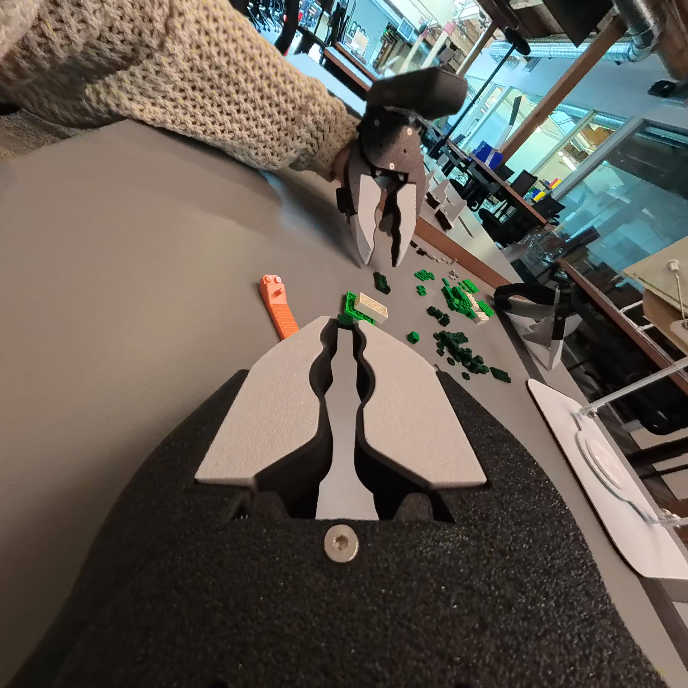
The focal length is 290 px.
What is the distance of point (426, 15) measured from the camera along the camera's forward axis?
494.5 cm

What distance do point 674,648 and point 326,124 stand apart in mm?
575

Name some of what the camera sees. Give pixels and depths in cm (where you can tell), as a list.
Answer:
- small dark green brick (344, 319)
- white brick (372, 305): 27.4 cm
- knitted sleeve (208, 85): 26.7 cm
- orange brick separator (279, 313): 21.2 cm

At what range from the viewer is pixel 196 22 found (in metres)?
0.243

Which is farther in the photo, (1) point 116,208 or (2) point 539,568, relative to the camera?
(1) point 116,208

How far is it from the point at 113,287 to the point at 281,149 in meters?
0.253

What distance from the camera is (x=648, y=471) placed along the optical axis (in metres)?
2.213

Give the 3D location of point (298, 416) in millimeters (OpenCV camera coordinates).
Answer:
(-12, 20, 78)

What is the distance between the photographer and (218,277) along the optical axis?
0.683 ft

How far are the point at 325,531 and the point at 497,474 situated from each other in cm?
4.0

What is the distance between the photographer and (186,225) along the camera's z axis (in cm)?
22.1

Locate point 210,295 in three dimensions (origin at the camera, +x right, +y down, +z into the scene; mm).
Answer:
(-90, -33, 194)

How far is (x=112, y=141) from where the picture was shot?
232mm

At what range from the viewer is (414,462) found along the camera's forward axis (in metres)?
0.067

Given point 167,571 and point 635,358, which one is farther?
point 635,358

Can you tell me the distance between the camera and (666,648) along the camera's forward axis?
0.231 metres

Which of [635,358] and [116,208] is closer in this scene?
[116,208]

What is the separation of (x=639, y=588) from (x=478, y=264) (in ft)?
1.710
